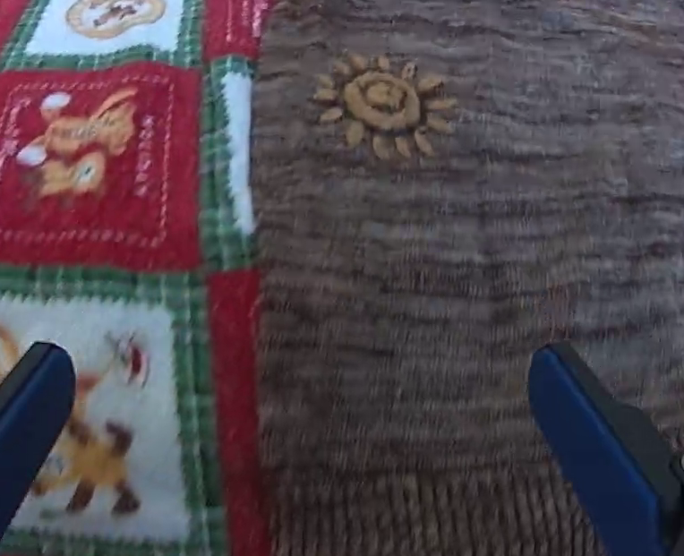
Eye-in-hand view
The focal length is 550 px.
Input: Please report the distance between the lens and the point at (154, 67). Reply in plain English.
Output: In this image, the depth of the point at (154, 67) is roughly 8 inches.
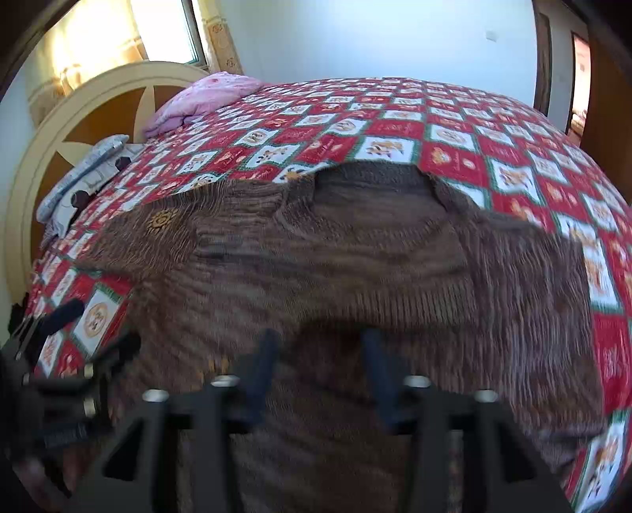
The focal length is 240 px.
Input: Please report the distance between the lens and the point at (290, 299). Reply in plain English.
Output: In this image, the depth of the point at (290, 299) is roughly 6 inches.
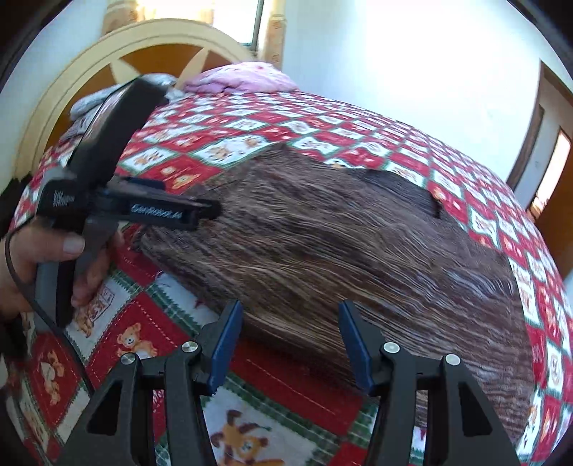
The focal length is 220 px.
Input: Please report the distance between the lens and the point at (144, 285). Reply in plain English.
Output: In this image, the depth of the point at (144, 285) is roughly 6 inches.
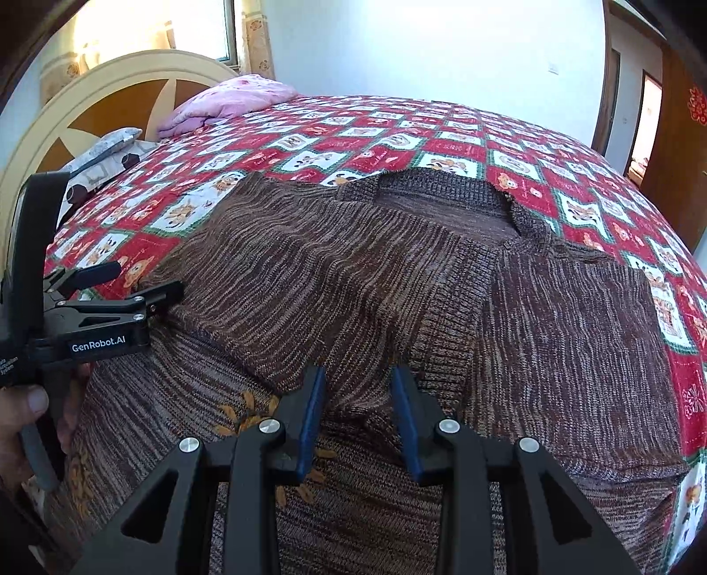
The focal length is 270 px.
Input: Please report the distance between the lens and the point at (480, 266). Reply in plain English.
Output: In this image, the depth of the point at (480, 266) is roughly 6 inches.
